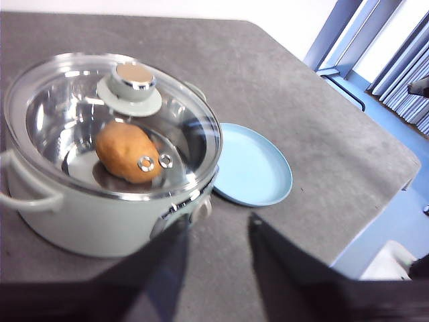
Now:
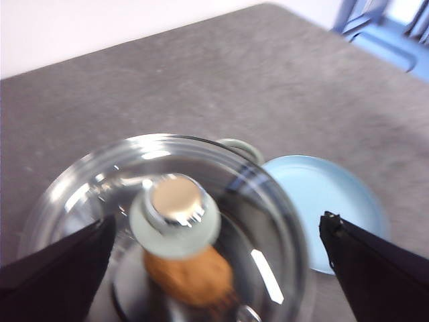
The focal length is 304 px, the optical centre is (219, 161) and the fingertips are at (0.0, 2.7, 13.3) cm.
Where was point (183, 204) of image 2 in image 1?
[138, 79]
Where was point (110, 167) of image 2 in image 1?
[94, 70]
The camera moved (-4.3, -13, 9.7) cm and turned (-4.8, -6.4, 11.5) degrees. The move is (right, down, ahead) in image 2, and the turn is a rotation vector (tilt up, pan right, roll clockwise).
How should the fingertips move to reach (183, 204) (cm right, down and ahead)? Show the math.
Same point in image 1: (138, 79)
Lens distortion: small
With the camera's turn undone = (138, 79) rotated by (4.8, 6.4, -11.5) degrees = (155, 68)
Shift in y = 68 − 204 = -136 px
Pixels from centre = 68 − 161 = -93 px
Depth = (focal length × move down − pixels from centre × move ahead) ÷ shift = (304 × (-13) − (-93) × 9.7) ÷ (-136) = (-3952 − (-902.1)) ÷ (-136) = -3049.9 ÷ (-136) = 22.4 cm
Right of the camera = (x − centre x) × depth ÷ focal length = (183 − 219) × 22.4 ÷ 304 = -2.7 cm
Down from the camera = (y − centre y) × depth ÷ focal length = (204 − 161) × 22.4 ÷ 304 = 3.2 cm
From the fingertips = (right, down, depth) − fingertips = (-2.7, 3.2, 22.4) − (0.0, 2.7, 13.3) = (-2.7, 0.5, 9.1) cm
Would closing now pinch that exact spot? no
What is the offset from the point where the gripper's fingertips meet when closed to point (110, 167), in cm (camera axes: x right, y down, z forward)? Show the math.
Same point in image 1: (94, 70)
Lens distortion: small
With the camera's turn undone = (94, 70) rotated by (4.8, 6.4, -11.5) degrees = (112, 69)
Shift in y = 69 − 167 = -98 px
Pixels from centre = 69 − 161 = -92 px
Depth = (focal length × move down − pixels from centre × move ahead) ÷ shift = (304 × (-13) − (-92) × 9.7) ÷ (-98) = (-3952 − (-892.4)) ÷ (-98) = -3059.6 ÷ (-98) = 31.2 cm
Right of the camera = (x − centre x) × depth ÷ focal length = (110 − 219) × 31.2 ÷ 304 = -11.2 cm
Down from the camera = (y − centre y) × depth ÷ focal length = (167 − 161) × 31.2 ÷ 304 = 0.6 cm
From the fingertips = (right, down, depth) − fingertips = (-11.2, 0.6, 31.2) − (0.0, 2.7, 13.3) = (-11.2, -2.1, 17.9) cm
Would closing now pinch that exact spot? no
